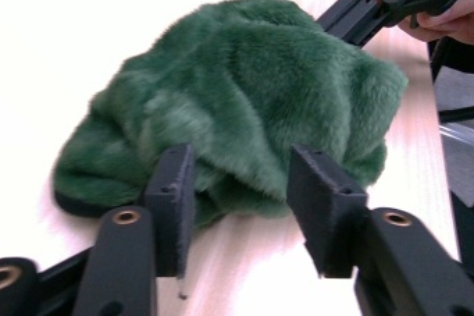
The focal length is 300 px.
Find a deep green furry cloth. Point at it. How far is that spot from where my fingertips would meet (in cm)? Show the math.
Where the fingertips would meet: at (241, 169), depth ≈ 11.4 cm
Deep green furry cloth: at (246, 85), depth ≈ 14.2 cm
Forward = object depth - fingertip depth = 14.2 - 11.4 = 2.8 cm
Right of the fingertips ≈ 0.5 cm
Down from the fingertips ≈ -3.7 cm
Straight-line distance = √(forward² + right² + down²) = √(2.8² + 0.5² + (-3.7)²) = 4.7 cm
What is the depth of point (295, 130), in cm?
13.9
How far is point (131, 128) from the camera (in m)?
0.144
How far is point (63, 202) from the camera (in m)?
0.156
